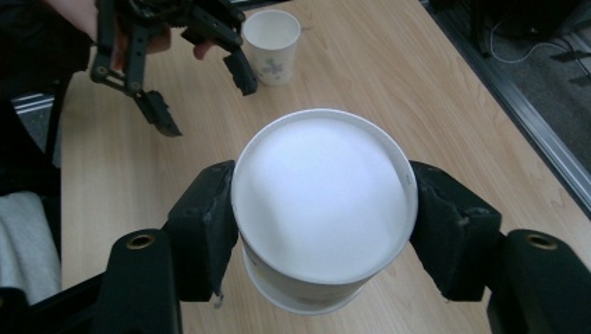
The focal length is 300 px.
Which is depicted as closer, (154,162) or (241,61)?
(241,61)

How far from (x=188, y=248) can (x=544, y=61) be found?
176.4 cm

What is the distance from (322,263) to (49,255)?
1.347 feet

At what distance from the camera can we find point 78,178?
383mm

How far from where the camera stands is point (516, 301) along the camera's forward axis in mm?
62

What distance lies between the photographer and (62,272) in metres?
0.34

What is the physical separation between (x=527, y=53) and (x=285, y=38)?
1.45m

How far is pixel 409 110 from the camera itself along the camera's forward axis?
1.402 ft

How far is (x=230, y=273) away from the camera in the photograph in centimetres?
33.4

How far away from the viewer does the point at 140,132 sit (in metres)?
0.41

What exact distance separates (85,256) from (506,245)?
40.5 centimetres

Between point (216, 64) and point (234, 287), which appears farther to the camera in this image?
point (216, 64)

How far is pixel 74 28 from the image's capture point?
314mm

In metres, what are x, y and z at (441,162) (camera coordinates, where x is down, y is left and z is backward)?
(-0.006, -0.190, -0.392)

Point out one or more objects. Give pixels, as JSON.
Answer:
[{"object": "single cup", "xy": [272, 45]}]

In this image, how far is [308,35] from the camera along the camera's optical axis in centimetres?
49.1

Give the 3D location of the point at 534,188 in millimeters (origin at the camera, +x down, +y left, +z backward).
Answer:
(27, -300, -376)

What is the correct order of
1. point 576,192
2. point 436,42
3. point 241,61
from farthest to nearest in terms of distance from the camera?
point 436,42, point 576,192, point 241,61
